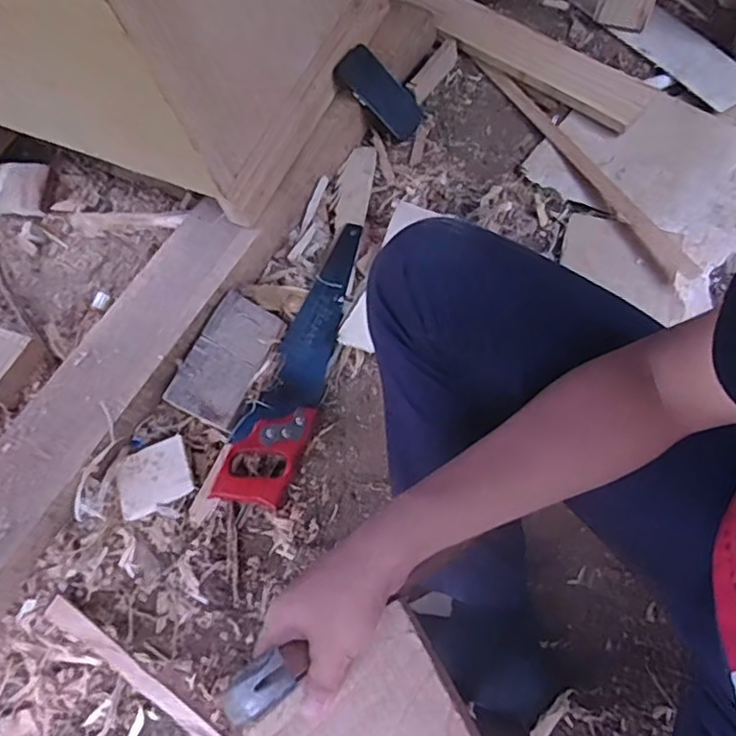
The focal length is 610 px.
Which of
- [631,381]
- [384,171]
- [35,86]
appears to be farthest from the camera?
[384,171]

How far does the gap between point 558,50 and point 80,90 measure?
739mm

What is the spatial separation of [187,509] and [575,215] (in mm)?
675

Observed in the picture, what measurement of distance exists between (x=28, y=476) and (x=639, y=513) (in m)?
0.711

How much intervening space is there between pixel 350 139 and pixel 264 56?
21.2cm

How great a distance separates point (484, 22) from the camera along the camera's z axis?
1040mm

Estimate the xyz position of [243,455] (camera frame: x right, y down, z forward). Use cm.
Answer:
(-15.4, 11.1, 81.6)

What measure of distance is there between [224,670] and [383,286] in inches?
21.10

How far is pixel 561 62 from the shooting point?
3.209 feet

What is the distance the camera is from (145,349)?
846 mm

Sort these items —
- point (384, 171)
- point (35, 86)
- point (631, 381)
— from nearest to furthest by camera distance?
1. point (631, 381)
2. point (35, 86)
3. point (384, 171)

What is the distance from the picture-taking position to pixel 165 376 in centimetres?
85.0

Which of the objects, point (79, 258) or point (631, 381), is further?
point (79, 258)

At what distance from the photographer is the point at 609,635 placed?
2.218 feet

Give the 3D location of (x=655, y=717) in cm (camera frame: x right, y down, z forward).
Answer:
(30.8, 37.1, 63.8)

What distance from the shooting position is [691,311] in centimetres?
80.1

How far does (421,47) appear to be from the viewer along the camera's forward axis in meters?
1.018

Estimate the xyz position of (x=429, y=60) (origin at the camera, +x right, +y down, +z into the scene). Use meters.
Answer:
(0.108, -0.520, 1.005)

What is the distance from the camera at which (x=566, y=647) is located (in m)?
0.679

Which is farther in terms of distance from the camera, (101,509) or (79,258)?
(79,258)

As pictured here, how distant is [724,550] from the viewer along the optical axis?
381mm

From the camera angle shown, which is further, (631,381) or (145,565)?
(145,565)

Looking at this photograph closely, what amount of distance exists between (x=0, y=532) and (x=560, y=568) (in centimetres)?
66.6
